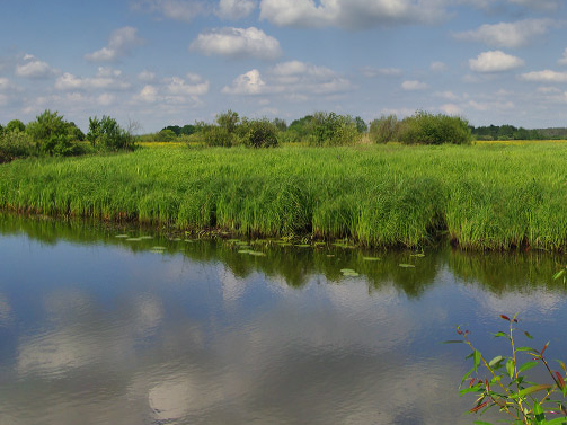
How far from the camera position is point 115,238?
14.1 metres

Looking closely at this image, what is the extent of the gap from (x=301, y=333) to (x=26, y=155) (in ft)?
120

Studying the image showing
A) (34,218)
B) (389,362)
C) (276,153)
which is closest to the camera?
(389,362)

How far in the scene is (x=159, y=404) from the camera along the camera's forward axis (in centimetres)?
594

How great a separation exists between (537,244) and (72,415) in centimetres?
1030

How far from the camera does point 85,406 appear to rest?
5717mm

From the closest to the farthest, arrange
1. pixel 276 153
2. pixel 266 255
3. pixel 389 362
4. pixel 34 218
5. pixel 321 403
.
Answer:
1. pixel 321 403
2. pixel 389 362
3. pixel 266 255
4. pixel 34 218
5. pixel 276 153

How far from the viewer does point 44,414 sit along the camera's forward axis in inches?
216

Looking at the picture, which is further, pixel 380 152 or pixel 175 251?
pixel 380 152

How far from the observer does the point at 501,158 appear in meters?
24.2

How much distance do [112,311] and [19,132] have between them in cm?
3857

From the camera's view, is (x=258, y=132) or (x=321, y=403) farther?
(x=258, y=132)

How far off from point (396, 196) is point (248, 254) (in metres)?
3.38

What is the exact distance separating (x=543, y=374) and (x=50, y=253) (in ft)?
28.9

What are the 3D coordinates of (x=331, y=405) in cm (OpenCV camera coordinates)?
(35, 167, 625)

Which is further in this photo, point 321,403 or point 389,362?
point 389,362

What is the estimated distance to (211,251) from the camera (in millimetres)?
12895

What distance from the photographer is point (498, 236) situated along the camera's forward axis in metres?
13.4

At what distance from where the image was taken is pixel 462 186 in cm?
1509

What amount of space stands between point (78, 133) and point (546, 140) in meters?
35.9

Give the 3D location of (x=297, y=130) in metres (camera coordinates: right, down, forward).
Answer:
(0.68, -5.47, 43.06)

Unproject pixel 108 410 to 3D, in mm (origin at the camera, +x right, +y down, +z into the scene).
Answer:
(-1546, 1718, 5691)

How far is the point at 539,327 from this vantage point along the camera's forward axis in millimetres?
9045
